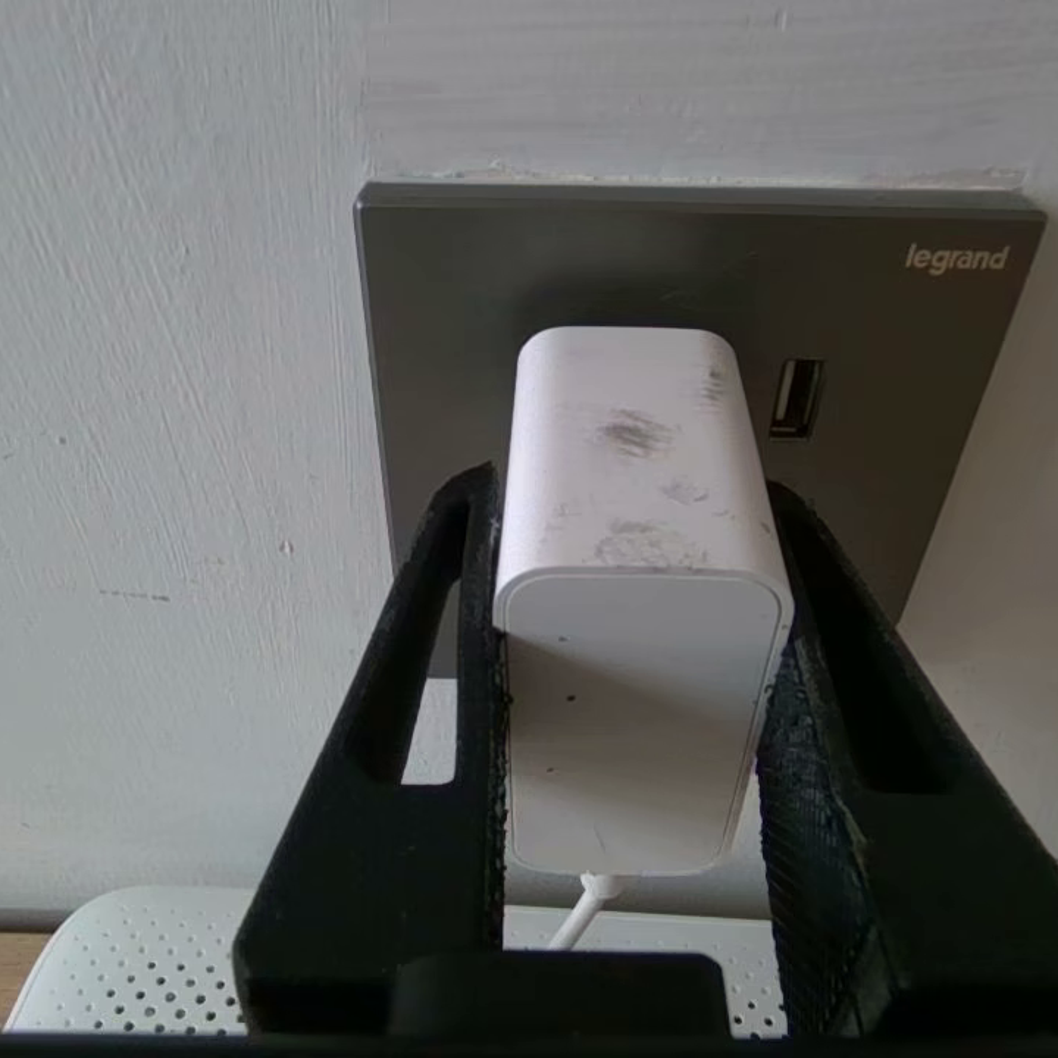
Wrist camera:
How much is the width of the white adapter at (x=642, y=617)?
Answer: 3.0 cm
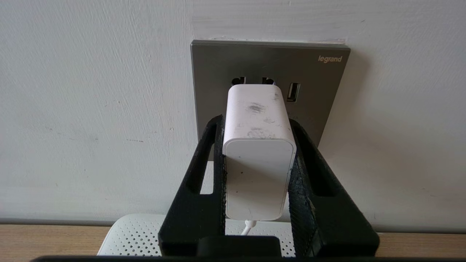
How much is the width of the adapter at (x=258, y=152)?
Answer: 2.9 cm
